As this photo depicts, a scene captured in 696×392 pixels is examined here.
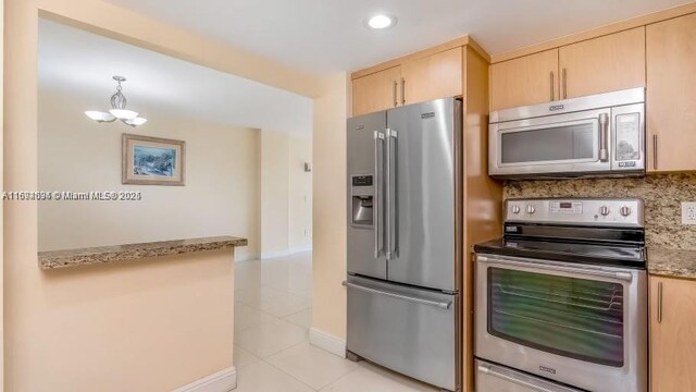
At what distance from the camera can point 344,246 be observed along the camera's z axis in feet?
8.65

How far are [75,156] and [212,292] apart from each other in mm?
3699

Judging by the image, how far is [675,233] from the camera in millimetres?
1929

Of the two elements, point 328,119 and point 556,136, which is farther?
point 328,119

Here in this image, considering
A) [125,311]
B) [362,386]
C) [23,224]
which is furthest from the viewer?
[362,386]

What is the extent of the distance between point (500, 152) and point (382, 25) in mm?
1121

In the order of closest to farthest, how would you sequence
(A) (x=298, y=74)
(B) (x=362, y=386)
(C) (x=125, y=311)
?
(C) (x=125, y=311)
(B) (x=362, y=386)
(A) (x=298, y=74)

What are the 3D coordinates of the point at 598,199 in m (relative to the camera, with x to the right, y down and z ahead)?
(1.53, 0.02, 2.03)

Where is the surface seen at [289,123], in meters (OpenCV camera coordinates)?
(-1.02, -1.27, 5.83)

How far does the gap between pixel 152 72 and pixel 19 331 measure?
2576mm

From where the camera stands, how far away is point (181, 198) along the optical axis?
211 inches

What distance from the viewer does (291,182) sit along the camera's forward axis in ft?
23.0

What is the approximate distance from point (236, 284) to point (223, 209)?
175cm

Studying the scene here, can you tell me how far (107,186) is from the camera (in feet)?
15.2

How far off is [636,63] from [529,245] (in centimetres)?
116

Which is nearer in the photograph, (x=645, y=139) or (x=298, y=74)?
(x=645, y=139)

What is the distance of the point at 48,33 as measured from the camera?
2.47m

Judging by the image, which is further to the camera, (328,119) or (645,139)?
(328,119)

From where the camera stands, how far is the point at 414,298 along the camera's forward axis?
2.14 m

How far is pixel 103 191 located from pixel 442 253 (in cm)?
476

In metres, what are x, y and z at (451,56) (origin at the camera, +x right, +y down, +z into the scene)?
(0.66, -0.89, 2.12)

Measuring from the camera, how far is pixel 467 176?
2072 mm

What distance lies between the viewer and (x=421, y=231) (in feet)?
7.06
